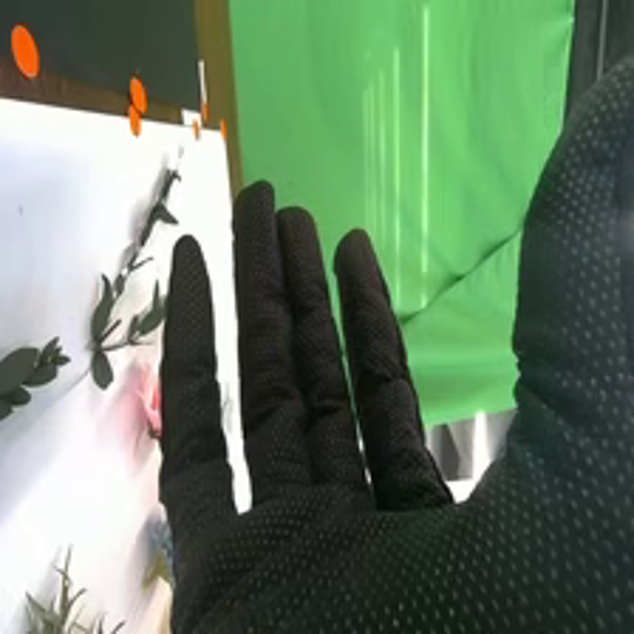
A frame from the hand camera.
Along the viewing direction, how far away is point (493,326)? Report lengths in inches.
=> 55.0 inches or so.
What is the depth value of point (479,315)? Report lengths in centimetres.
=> 139.4 centimetres.
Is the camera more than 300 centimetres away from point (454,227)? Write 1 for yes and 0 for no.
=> 0
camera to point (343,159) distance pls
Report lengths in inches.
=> Maybe 50.5 inches.
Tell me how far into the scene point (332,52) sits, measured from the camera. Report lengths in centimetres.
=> About 123.0 centimetres from the camera.
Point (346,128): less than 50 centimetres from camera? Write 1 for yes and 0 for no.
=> 0
